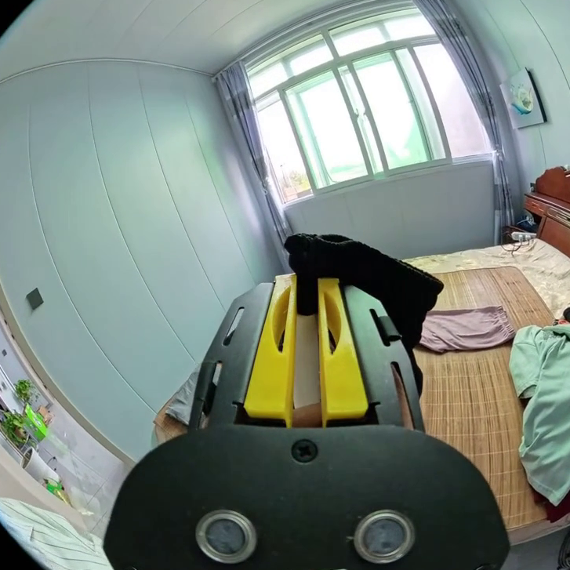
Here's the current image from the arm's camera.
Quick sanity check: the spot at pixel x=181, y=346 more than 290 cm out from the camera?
no
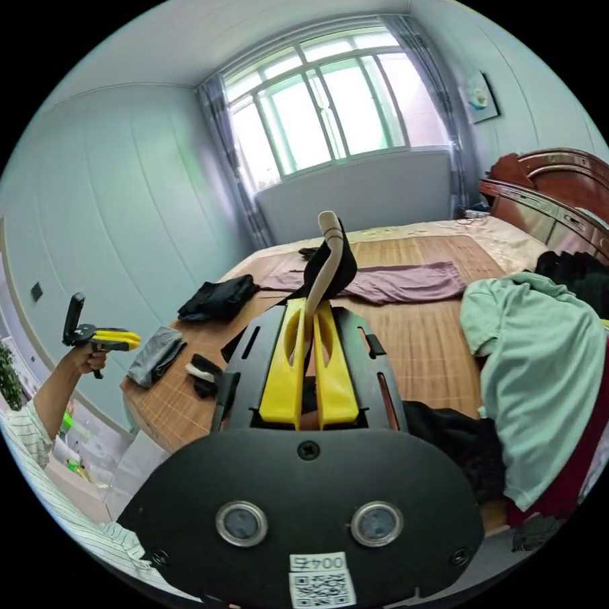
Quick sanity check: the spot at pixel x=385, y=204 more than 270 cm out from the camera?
no
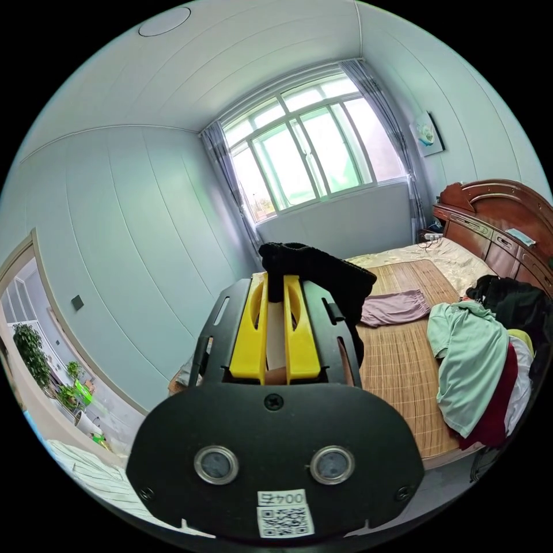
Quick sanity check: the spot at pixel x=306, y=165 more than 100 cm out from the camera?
yes
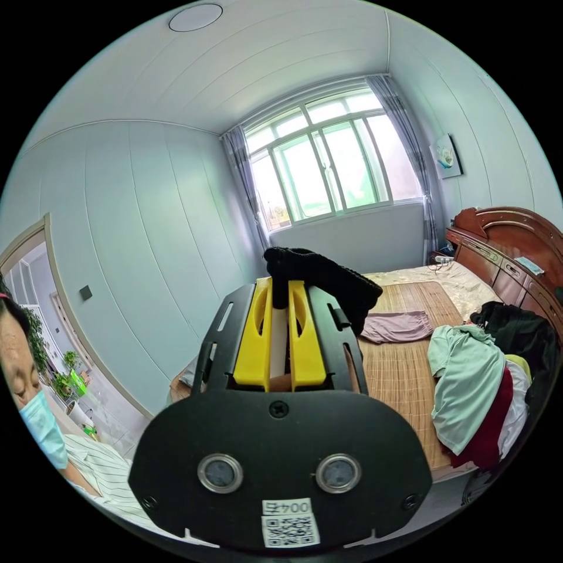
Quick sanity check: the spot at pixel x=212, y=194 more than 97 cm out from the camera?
yes
